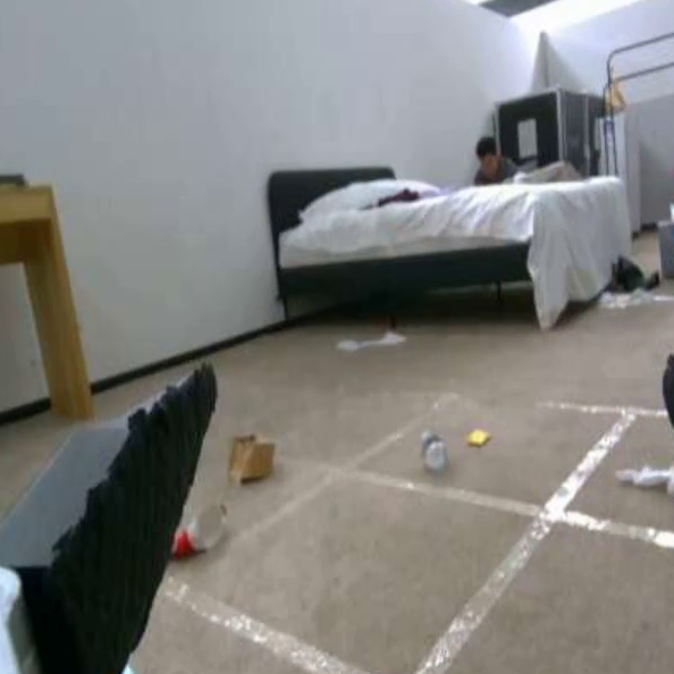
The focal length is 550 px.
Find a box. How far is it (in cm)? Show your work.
Location: (250, 457)
Edge pixels: (231, 457), (274, 462)
Size in the image = √((274 − 231)² + (462 − 457)²) = 43 px
Physical size ≈ 12.8 cm
Distance from the camera = focal length × physical size / size in the image = 550 × 12.8 / 43 = 163.7 cm
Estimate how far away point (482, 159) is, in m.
5.16
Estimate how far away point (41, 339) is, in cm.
262.8
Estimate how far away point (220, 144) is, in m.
3.53
